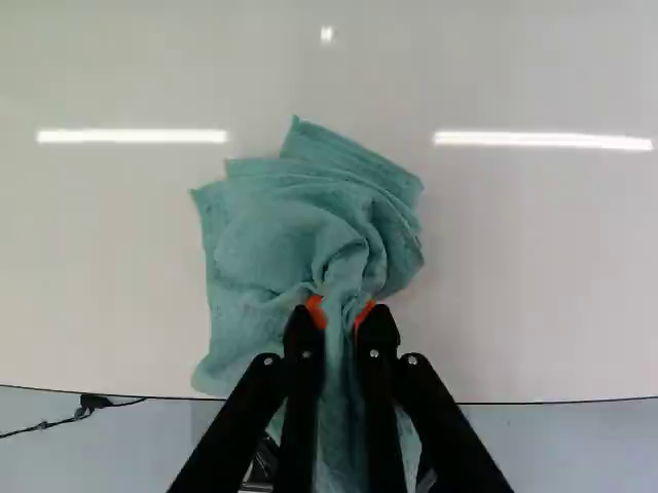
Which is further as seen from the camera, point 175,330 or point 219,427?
point 175,330

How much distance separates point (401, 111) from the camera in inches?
8.05

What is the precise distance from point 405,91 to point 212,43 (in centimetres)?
17.2

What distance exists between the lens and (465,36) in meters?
0.201

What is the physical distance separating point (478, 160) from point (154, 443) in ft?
4.982

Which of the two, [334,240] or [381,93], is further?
[381,93]

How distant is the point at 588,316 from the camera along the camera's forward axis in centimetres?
20.4

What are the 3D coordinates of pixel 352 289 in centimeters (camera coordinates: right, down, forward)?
(0.7, 1.8, 13.0)

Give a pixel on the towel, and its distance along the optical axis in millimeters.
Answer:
(299, 231), 150 millimeters

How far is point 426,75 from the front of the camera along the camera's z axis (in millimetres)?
203

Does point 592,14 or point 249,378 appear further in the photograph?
point 592,14

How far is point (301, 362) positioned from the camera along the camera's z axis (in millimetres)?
109

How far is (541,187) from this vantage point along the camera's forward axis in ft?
0.664

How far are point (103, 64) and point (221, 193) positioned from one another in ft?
0.600

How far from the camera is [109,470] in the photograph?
104.4 centimetres

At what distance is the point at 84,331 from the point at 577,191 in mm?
451

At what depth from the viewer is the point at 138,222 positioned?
0.214 m

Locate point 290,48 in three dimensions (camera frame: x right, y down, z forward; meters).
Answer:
(-0.041, -0.176, 0.205)
